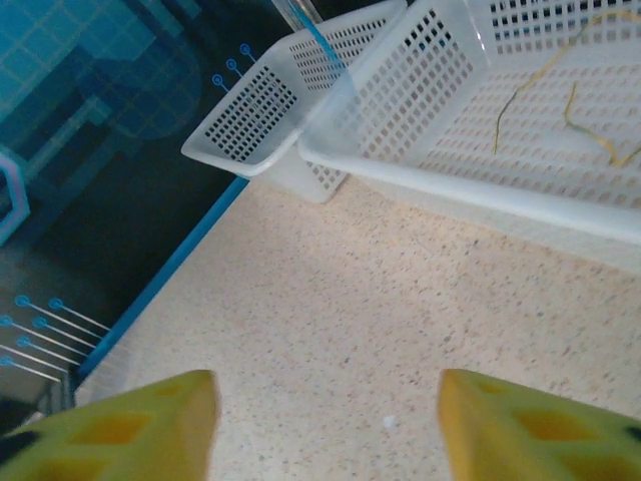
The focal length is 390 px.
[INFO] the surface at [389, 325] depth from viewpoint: 32cm.
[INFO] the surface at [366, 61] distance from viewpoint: 38cm.
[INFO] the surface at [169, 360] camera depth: 48cm.
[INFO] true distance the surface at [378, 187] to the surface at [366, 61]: 13cm.
